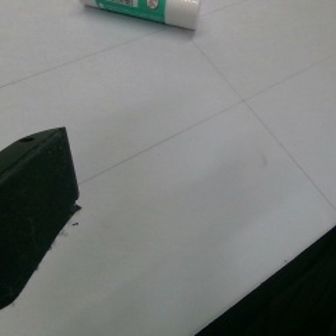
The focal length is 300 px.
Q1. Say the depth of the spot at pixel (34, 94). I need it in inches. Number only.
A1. 8.7

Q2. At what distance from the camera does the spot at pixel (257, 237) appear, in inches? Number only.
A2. 7.0

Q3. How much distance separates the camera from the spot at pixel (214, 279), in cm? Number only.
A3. 16.7

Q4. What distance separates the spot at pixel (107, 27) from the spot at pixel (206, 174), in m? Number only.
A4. 0.150

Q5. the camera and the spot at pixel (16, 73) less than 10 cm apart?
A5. no

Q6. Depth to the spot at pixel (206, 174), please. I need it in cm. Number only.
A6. 19.6

